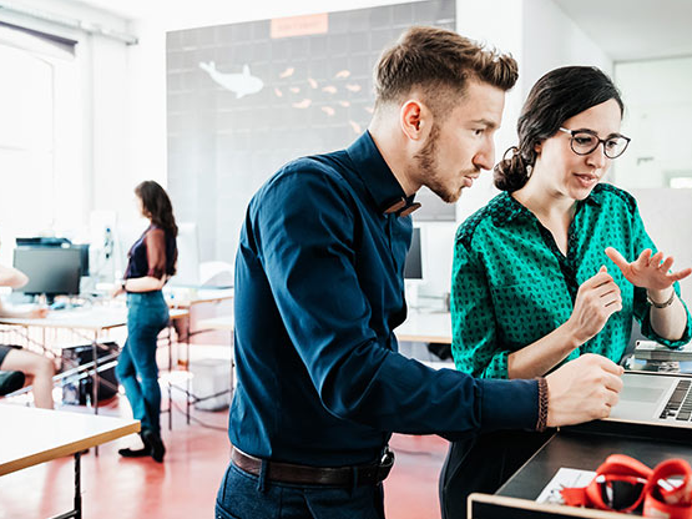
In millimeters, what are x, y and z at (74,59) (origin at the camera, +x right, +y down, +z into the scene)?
(-2738, -2026, 8076)

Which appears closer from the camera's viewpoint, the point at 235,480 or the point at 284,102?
the point at 235,480

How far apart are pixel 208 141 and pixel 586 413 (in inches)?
280

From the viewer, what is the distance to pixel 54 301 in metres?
6.14

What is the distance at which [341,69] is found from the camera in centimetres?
701

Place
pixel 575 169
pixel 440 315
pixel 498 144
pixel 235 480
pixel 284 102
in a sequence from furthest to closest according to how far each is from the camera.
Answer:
pixel 284 102, pixel 498 144, pixel 440 315, pixel 575 169, pixel 235 480

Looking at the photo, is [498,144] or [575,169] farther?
[498,144]

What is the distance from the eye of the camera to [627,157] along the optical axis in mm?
10345

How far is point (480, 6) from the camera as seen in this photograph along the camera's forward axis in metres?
6.29

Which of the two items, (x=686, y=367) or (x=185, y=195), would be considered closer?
(x=686, y=367)

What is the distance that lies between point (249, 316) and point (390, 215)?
269mm

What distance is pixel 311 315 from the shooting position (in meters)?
0.99

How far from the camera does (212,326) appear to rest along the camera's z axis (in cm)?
476

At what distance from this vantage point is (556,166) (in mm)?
1569

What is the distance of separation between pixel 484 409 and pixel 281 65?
6.73 metres

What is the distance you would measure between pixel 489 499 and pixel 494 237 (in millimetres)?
775

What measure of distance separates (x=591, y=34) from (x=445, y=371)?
25.8 feet

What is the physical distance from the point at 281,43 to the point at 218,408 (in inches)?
140

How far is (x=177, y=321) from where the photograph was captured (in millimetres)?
6826

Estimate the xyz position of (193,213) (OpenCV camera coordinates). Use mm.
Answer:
(-1507, -454, 7849)

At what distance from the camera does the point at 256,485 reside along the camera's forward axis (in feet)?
3.92

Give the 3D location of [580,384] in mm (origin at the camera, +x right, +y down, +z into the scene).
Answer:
(318, 170, 1025)

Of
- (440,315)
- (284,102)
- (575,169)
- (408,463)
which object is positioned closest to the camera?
(575,169)
